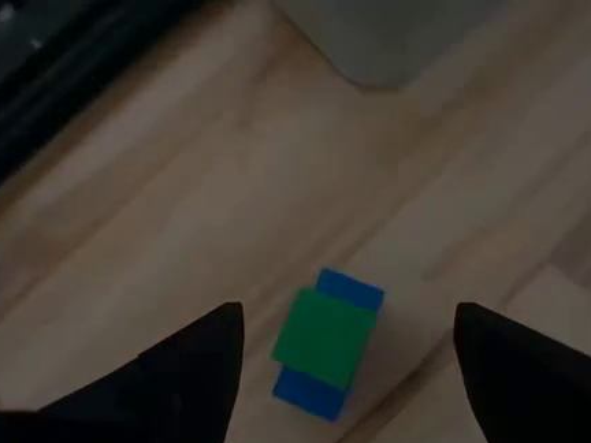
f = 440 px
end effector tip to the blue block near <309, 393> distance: 0.095 metres
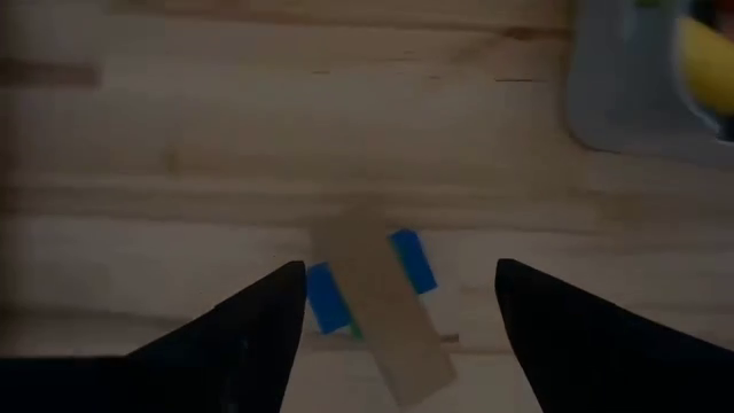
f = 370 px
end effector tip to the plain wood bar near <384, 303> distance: 0.037 metres
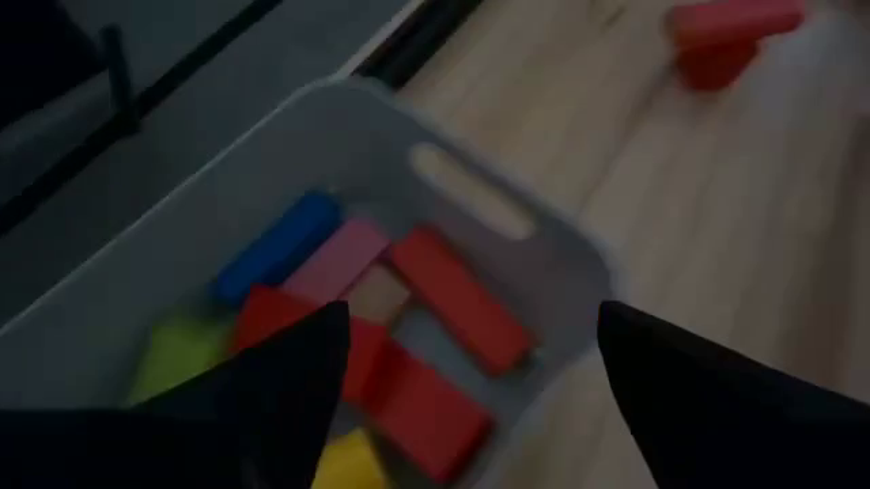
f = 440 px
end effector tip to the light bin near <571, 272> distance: 0.061 metres
